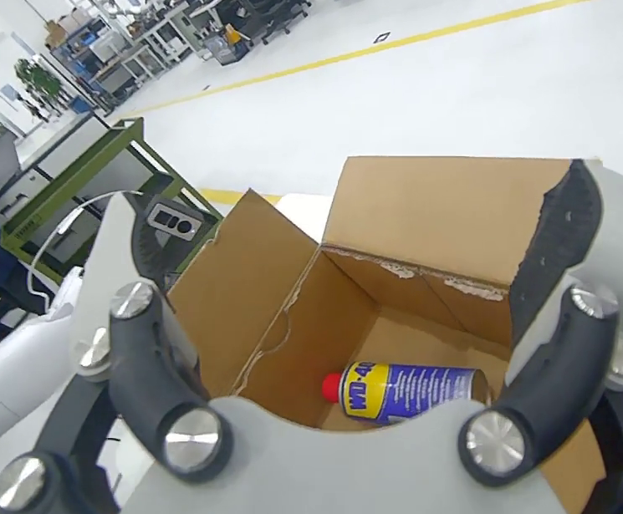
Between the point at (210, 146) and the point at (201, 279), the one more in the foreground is the point at (201, 279).
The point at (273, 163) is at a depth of 2.4 m.
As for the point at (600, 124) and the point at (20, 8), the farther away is the point at (20, 8).
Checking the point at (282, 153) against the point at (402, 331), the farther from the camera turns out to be the point at (282, 153).
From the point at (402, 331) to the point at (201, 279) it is 0.3 m.
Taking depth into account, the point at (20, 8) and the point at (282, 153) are 4.6 m apart.
